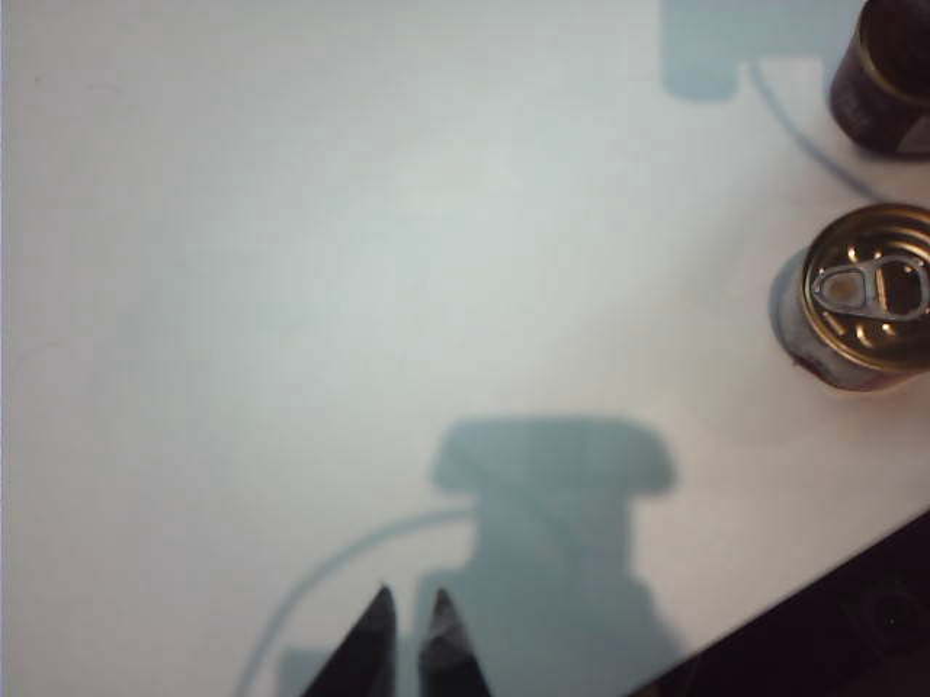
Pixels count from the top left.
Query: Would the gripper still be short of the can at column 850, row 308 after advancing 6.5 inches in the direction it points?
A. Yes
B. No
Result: B
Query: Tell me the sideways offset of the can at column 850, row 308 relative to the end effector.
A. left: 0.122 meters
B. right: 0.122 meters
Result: B
